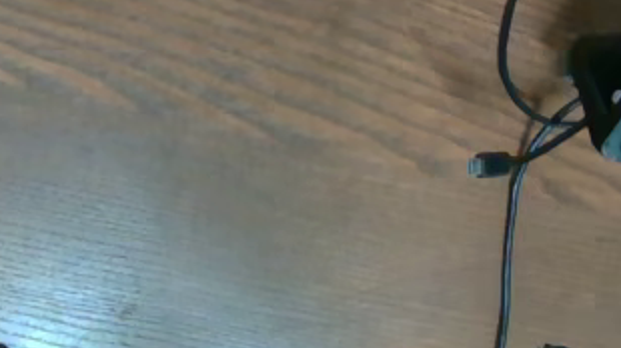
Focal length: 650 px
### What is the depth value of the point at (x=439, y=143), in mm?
approx. 383 mm

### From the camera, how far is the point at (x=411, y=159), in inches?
approx. 15.0 in

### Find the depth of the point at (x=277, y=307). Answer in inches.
approx. 14.6 in

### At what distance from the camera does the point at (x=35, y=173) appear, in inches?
approx. 13.2 in

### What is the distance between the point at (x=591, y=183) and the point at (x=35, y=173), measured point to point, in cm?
approx. 32.5 cm

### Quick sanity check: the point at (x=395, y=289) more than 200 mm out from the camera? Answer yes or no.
yes

